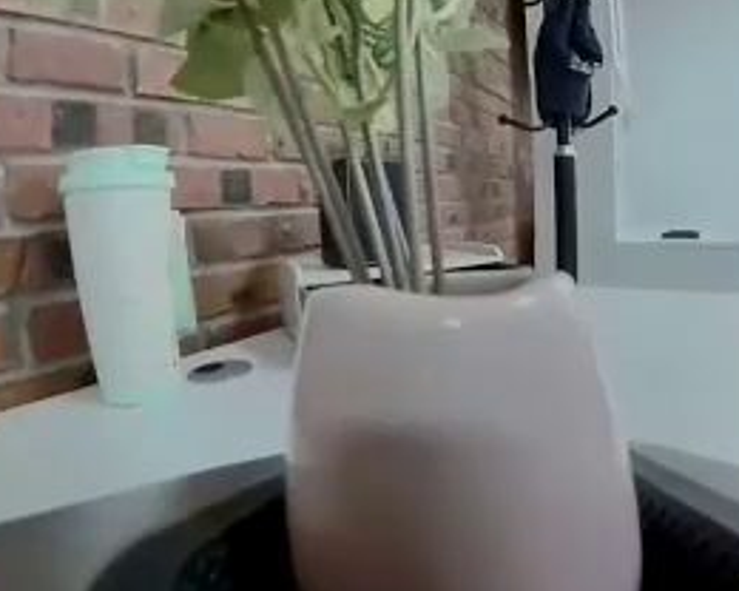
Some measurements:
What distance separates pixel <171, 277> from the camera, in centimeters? Approximately 35.6 cm.
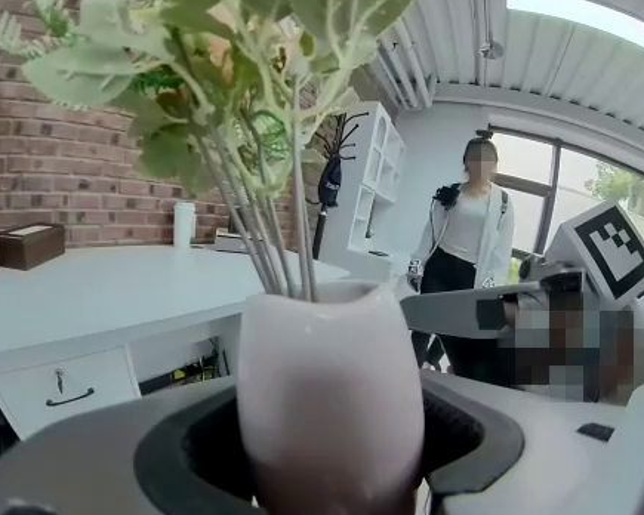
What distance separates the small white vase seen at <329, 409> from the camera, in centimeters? Approximately 6.3 cm.
